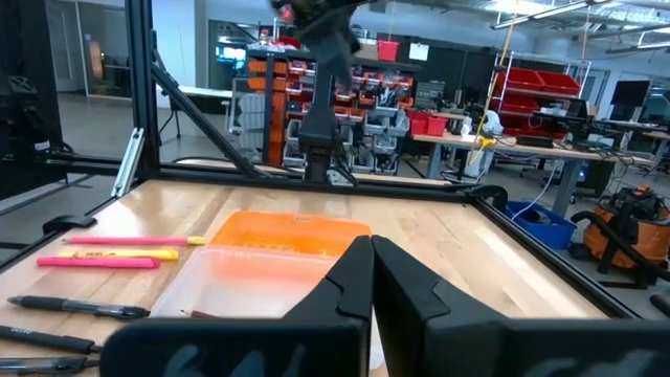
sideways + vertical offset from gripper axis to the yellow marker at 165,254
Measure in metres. Move the gripper 0.23 metres to the left and 0.17 metres down.
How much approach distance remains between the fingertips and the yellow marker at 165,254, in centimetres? Roughly 28 centimetres ahead of the tips.
